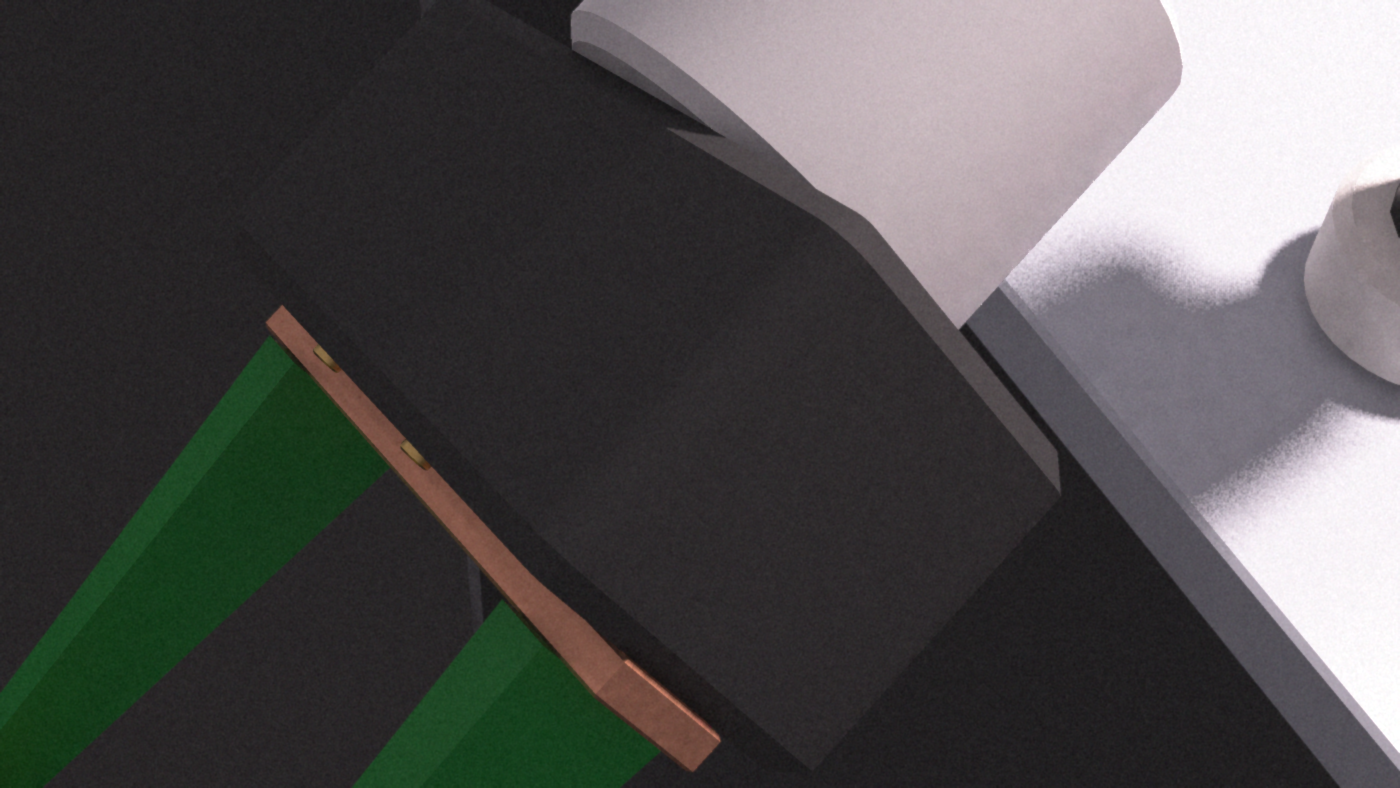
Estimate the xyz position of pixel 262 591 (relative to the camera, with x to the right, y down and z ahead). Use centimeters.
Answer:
(-30.9, 13.9, 141.1)

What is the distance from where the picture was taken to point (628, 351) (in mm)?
236

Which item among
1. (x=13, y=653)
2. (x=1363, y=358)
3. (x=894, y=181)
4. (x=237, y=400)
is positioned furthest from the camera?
(x=13, y=653)

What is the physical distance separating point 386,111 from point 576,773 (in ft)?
0.364

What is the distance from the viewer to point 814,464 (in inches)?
9.33

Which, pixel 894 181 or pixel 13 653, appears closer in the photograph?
pixel 894 181

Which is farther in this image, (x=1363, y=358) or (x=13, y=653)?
(x=13, y=653)

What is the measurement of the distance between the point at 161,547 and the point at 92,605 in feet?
0.046

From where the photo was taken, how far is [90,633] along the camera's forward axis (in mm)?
313

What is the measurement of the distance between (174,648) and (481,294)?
0.098 metres

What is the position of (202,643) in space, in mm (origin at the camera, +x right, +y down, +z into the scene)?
(-344, 173, 1383)

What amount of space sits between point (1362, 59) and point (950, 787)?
0.807 meters

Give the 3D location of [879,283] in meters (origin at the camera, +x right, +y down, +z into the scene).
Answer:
(0.021, -0.013, 0.231)

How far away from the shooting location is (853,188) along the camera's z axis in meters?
0.259

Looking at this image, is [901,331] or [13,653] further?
[13,653]

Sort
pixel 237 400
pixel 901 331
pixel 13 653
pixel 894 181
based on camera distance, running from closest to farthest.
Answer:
pixel 901 331 < pixel 894 181 < pixel 237 400 < pixel 13 653

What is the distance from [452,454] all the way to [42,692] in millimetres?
106

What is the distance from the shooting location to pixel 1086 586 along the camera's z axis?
144.6cm

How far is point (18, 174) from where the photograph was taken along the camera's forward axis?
164.3 centimetres

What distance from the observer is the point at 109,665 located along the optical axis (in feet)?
1.038

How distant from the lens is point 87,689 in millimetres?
316

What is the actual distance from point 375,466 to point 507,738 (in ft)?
0.304

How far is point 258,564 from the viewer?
0.323m
